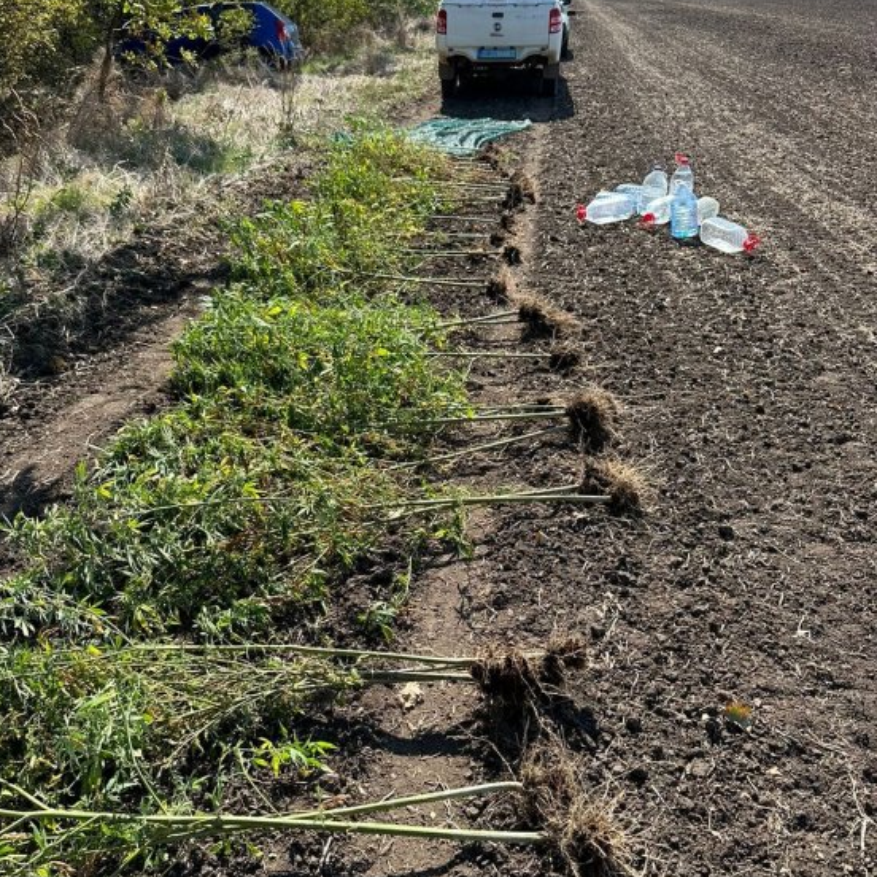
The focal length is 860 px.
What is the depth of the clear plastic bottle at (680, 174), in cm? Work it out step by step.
Opposite edges: (676, 153), (676, 192)
Actual size: about 31.6 cm
Size in pixels = 192 - 153 = 39 px
Distance = focal length * actual size / size in pixels = 860 * 31.6 / 39 = 696.8 cm
